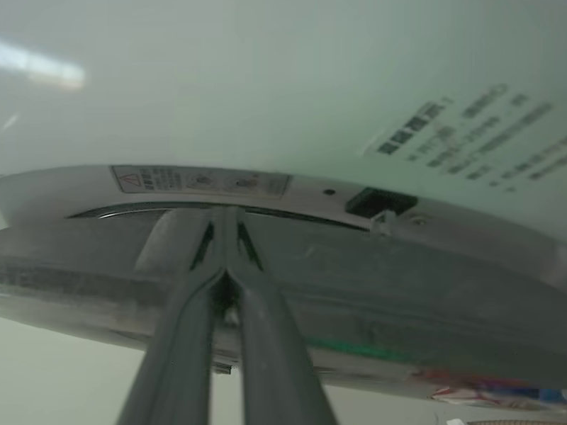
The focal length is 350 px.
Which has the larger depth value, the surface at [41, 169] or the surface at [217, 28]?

surface at [41, 169]

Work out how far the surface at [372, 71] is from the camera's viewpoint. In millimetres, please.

82

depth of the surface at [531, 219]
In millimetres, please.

136

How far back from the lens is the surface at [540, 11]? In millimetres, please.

71

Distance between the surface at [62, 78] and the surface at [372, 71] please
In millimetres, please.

79

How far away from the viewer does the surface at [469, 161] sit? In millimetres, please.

108

